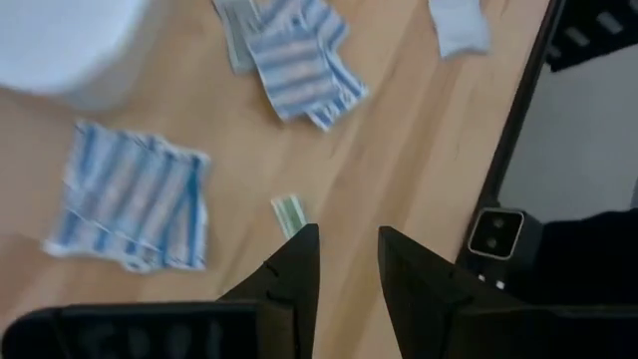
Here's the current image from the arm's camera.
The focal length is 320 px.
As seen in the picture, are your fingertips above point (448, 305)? yes
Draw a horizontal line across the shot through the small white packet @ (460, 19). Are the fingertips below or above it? below
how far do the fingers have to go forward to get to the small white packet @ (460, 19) 0.249 m
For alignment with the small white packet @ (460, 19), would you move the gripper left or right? right
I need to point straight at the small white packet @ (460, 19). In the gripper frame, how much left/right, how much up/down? 0.123 m right, 0.098 m up
